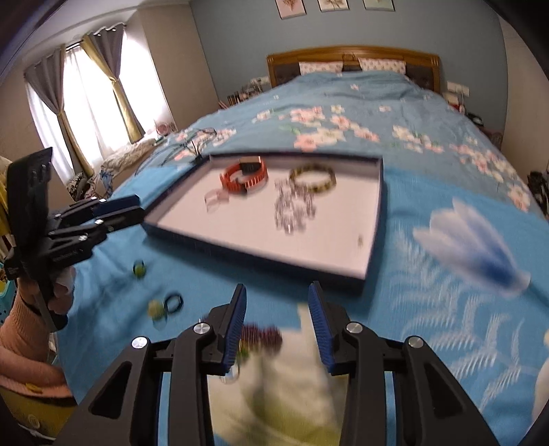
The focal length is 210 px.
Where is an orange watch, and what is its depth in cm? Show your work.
Pixel: (252, 167)
Edge pixels: (224, 189), (263, 161)
Span in pixels = sqrt((263 - 224)^2 + (189 - 161)^2) = 48 px
True span ≈ 6.9 cm
Distance = focal length * true span / span in pixels = 210 * 6.9 / 48 = 30.2 cm
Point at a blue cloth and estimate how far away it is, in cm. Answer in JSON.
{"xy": [403, 301], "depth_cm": 13.8}
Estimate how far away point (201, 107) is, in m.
2.269
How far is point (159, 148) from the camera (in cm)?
96.2
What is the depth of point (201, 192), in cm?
31.7
